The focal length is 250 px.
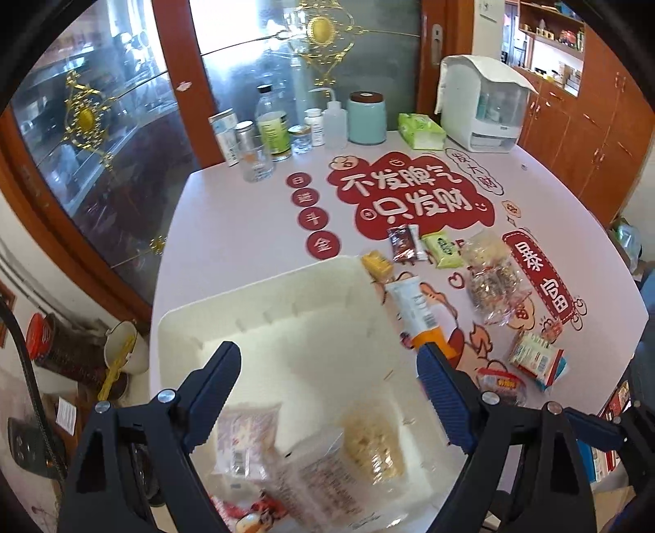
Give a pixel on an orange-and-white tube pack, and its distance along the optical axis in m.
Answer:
[418,312], 0.302 m

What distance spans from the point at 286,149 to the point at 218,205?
22.1 cm

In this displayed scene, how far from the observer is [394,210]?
1.442 feet

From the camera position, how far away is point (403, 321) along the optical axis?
31.6 centimetres

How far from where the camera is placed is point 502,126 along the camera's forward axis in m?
0.48

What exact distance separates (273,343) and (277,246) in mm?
167

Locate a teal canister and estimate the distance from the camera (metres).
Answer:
(367, 119), 0.533 metres

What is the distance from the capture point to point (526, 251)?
367 mm

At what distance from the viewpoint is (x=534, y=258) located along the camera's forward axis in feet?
1.17

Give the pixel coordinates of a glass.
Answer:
[258, 164]

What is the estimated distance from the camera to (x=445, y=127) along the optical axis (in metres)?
0.61

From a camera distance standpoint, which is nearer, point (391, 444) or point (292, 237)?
point (391, 444)

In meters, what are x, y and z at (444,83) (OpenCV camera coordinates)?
(0.337, -0.554, 0.497)

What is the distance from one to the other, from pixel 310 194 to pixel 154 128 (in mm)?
1373

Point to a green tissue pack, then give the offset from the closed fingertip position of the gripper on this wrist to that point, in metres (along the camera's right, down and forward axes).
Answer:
(422, 131), offset (0.248, -0.411, 0.405)

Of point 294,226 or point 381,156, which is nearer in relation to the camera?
point 294,226

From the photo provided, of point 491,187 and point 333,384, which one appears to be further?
point 491,187

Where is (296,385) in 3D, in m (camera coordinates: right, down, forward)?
(-0.035, 0.126, 0.278)

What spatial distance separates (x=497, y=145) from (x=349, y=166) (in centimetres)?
50.5

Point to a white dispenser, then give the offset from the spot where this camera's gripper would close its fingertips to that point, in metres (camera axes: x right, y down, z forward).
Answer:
(483, 107), offset (0.424, -0.494, 0.329)

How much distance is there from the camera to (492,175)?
511 mm

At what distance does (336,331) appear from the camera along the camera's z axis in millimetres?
313

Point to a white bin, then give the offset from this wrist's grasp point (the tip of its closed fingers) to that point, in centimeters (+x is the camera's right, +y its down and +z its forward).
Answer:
(287, 295), offset (-4.5, -1.4, 16.1)
